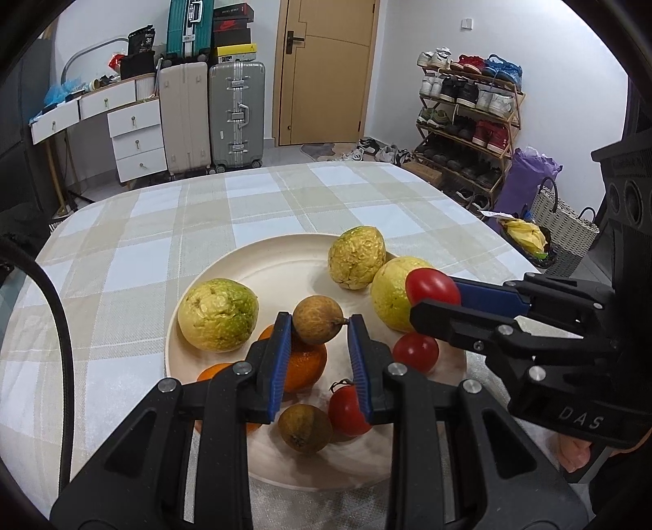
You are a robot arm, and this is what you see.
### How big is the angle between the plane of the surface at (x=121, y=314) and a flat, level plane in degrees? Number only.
0

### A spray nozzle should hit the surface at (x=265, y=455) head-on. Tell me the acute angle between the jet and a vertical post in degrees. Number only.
38

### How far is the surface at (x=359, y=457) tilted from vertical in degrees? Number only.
82

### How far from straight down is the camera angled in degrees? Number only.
49

